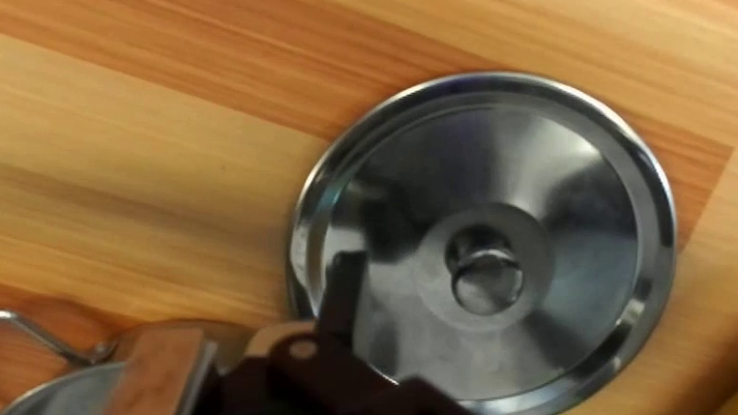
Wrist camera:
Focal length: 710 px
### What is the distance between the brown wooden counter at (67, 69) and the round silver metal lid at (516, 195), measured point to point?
0.107 m.

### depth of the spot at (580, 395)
0.189 m.

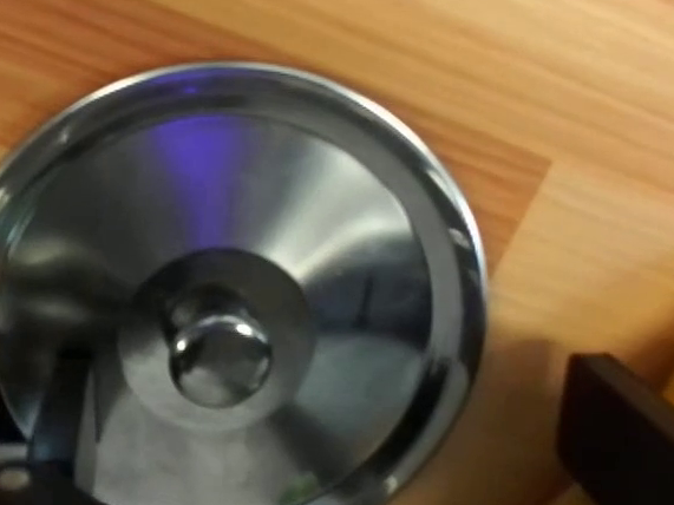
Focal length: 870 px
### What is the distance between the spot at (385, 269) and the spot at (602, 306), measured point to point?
0.043 m.

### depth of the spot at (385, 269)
0.159 m.

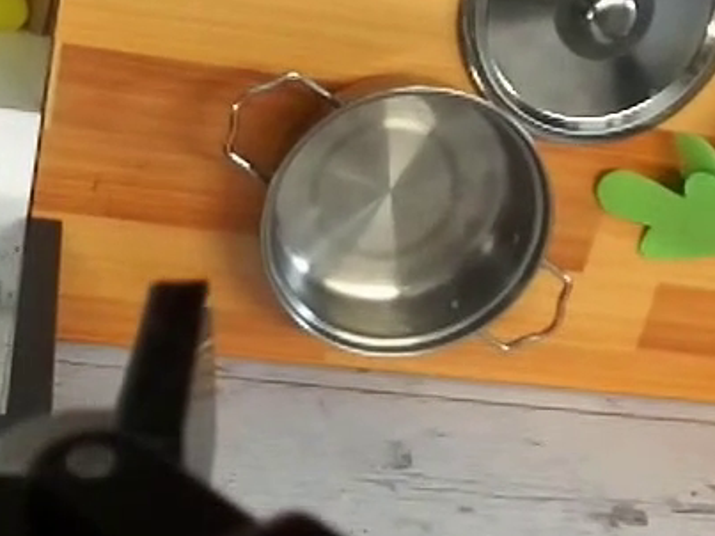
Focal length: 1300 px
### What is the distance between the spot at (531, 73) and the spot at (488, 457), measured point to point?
0.134 m.

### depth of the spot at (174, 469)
0.115 m.

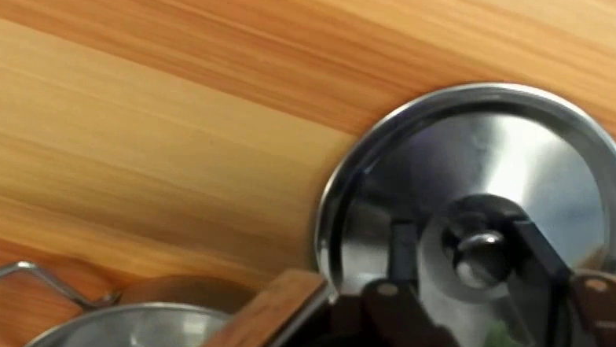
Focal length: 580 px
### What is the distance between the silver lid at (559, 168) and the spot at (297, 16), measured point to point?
0.085 m.

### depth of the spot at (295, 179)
0.166 m.

